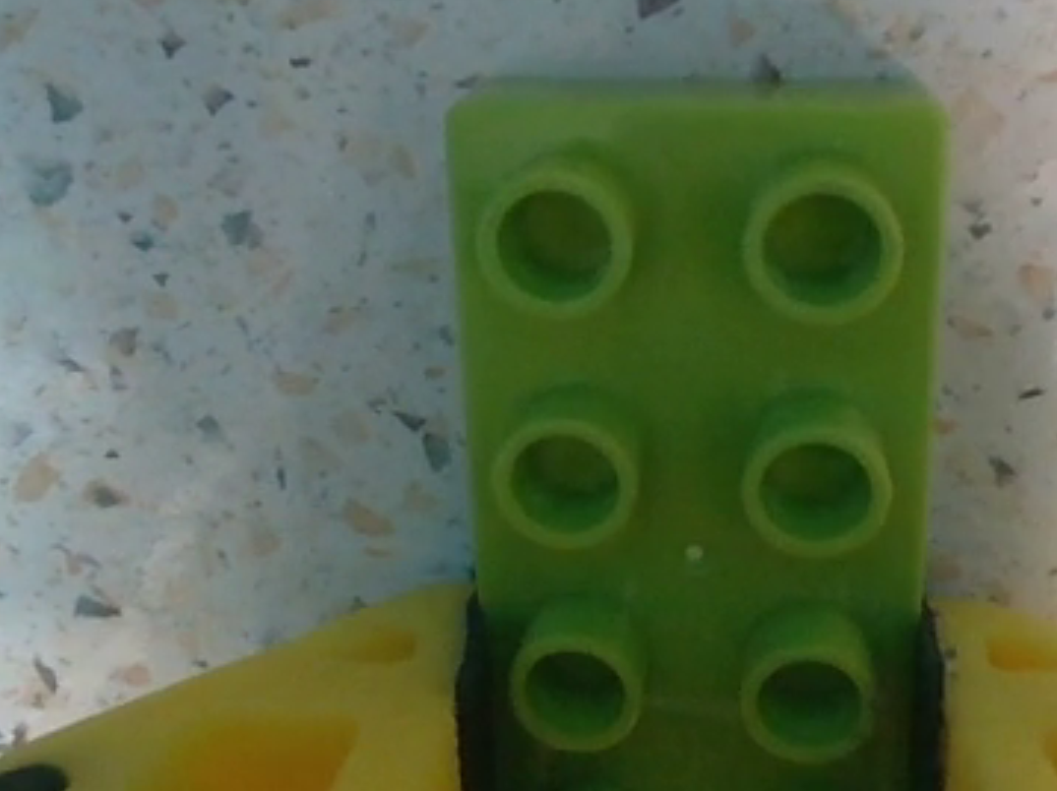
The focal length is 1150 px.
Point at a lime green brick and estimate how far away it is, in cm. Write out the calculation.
Pixel: (701, 267)
Edge pixels: (476, 510), (925, 510)
Size in the image = 925 - 476 = 449 px
True size: about 3.0 cm
Distance = focal length * true size / size in the image = 1150 * 3.0 / 449 = 7.7 cm
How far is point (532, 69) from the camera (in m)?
0.080
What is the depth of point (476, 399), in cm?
7.6
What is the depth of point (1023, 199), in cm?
8.1
